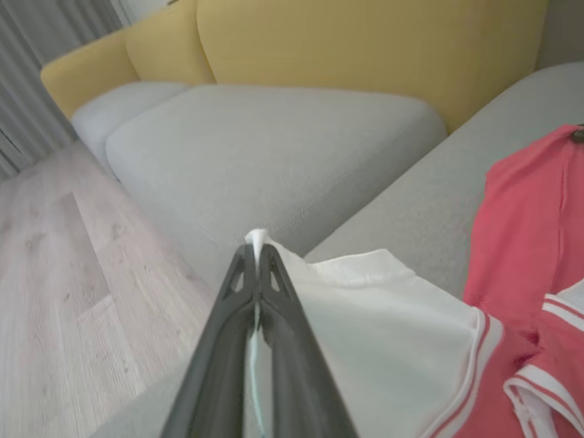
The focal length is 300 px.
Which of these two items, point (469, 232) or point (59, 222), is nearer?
point (469, 232)

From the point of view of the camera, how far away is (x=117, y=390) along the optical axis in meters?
0.667

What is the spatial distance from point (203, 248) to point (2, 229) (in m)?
1.965

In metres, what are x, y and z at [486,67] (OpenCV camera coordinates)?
(0.383, -0.300, 0.630)

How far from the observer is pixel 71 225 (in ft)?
4.540

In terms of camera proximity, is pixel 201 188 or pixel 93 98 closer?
pixel 201 188

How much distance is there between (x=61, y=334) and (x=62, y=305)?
0.139 meters

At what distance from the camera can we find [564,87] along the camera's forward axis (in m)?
0.516

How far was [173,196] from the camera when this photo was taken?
2.064 feet

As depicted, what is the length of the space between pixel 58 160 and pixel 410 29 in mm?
2910

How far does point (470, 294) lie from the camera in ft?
0.812

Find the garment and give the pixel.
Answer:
[384, 317]

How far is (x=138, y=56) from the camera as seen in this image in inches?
75.85

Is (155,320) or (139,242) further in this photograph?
(139,242)

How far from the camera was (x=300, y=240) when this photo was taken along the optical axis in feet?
1.535

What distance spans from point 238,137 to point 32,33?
2.967 metres

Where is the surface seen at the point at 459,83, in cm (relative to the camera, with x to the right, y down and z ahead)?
(34.4, -28.0, 65.5)

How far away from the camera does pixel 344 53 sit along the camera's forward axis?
800 millimetres
